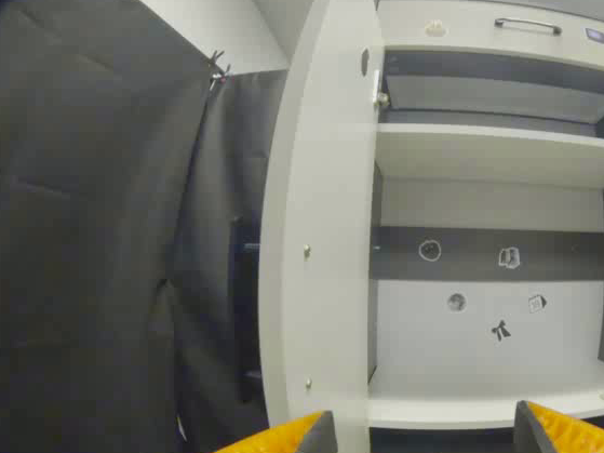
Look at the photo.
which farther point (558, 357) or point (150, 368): point (150, 368)
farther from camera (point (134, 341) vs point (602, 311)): point (134, 341)
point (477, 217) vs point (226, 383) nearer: point (477, 217)
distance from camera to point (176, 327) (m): 0.858
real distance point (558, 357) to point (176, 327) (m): 0.917
